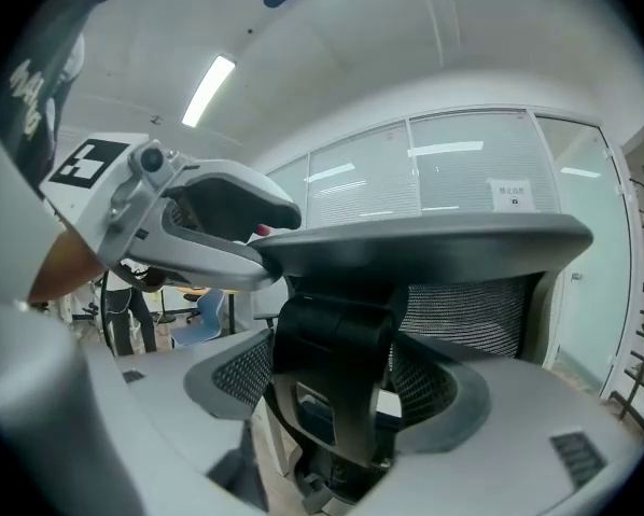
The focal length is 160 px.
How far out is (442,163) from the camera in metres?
0.92

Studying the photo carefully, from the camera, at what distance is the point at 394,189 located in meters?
1.14

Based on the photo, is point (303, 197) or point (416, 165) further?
point (303, 197)

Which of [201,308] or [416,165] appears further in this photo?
[201,308]

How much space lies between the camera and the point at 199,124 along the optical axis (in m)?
1.97

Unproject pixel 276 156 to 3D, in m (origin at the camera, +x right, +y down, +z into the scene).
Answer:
(-0.651, -1.407, 2.030)

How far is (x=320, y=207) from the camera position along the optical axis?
1556mm

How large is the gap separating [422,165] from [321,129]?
4.017ft

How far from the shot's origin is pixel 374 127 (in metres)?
1.20

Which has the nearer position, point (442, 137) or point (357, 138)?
point (442, 137)

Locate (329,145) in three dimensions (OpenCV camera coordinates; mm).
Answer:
(64, -1174, 1510)

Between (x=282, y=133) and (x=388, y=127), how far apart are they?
5.092 feet

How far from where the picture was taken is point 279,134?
79.24 inches

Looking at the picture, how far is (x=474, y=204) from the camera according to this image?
806 millimetres

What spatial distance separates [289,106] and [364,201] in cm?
207.7

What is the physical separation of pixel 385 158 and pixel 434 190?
0.49m

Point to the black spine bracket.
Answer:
[336,361]

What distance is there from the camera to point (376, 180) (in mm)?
1225
